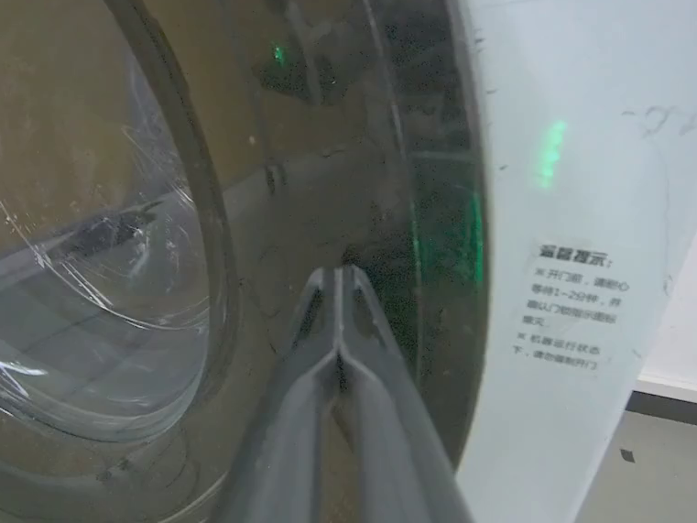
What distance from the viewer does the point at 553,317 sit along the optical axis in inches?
6.27

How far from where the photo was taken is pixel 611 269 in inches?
5.83

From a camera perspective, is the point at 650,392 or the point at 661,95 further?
the point at 650,392

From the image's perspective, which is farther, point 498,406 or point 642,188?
point 498,406

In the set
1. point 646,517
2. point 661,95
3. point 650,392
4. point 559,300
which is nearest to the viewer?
point 661,95

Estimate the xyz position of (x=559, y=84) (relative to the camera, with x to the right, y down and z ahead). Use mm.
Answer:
(61, -51, 130)

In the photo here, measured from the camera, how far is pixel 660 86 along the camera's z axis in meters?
0.124

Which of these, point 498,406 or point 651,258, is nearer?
point 651,258

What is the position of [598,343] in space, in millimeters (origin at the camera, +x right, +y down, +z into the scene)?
(87, 29, 159)

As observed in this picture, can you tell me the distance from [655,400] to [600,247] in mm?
742

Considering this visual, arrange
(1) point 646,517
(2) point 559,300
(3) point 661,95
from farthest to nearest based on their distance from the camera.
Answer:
(1) point 646,517
(2) point 559,300
(3) point 661,95

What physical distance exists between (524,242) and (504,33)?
0.212 feet

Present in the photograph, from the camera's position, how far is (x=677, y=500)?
0.625m

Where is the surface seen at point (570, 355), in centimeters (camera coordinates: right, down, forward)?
(8.0, 3.4, 16.4)

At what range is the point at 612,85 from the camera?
127 mm

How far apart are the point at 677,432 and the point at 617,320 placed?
2.538 ft

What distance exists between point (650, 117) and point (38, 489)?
373 millimetres

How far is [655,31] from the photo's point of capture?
119 mm

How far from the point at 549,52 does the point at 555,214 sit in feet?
0.160

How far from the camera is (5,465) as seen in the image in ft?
0.918

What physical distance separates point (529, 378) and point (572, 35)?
0.385 ft

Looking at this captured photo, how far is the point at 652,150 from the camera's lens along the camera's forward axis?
13.1 cm

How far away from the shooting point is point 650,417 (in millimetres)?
759
